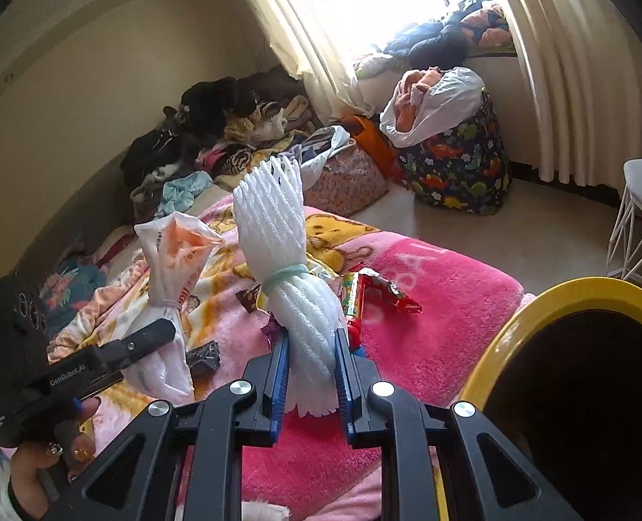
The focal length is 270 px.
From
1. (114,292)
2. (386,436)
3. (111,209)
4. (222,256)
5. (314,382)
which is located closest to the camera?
(386,436)

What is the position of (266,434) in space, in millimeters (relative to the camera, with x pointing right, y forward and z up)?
(-15, 62, -47)

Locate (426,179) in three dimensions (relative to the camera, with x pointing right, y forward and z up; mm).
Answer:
(465, 1080, 357)

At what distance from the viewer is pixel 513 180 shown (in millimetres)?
1071

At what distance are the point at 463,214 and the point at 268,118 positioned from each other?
1.281 meters

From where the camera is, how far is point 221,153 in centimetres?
156.1

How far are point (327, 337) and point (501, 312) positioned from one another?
214mm

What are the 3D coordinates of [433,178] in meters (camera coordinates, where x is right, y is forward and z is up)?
(0.480, 1.042, 0.352)

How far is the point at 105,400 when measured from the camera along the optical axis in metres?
0.318

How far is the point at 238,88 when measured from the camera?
4.546 feet

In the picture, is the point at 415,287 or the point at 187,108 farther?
the point at 187,108

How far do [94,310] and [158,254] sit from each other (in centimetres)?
72.5

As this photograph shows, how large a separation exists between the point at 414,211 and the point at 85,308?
1.428 m

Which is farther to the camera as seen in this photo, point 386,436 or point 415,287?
point 415,287

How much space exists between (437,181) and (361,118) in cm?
70.5

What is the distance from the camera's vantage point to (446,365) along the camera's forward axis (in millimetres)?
204

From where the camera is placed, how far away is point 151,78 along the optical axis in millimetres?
1640

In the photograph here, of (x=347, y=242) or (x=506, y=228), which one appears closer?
(x=347, y=242)

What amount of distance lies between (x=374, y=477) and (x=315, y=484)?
0.048 m

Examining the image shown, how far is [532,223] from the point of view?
0.859 metres

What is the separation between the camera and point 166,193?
130.0cm

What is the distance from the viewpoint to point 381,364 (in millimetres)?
226

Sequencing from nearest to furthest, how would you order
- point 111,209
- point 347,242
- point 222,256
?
1. point 347,242
2. point 222,256
3. point 111,209
